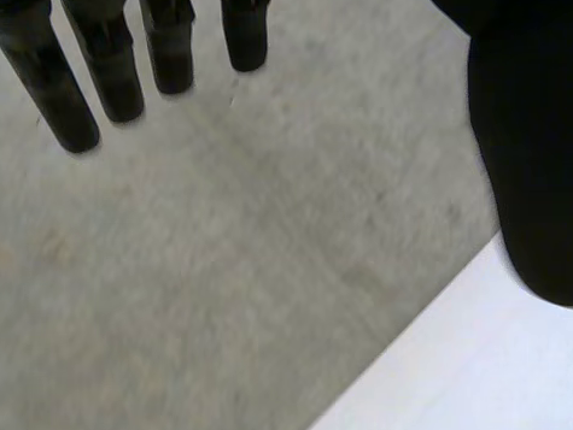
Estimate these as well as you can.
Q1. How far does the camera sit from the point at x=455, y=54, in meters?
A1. 0.755 m

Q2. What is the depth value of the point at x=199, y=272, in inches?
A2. 24.0 in

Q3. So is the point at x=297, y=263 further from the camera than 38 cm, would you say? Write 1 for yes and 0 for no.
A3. 1

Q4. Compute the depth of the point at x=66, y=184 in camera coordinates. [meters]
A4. 0.574 m

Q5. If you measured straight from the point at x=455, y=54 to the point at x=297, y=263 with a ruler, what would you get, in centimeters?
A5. 40.9 cm

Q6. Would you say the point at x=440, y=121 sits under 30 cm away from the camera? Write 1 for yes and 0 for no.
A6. 0

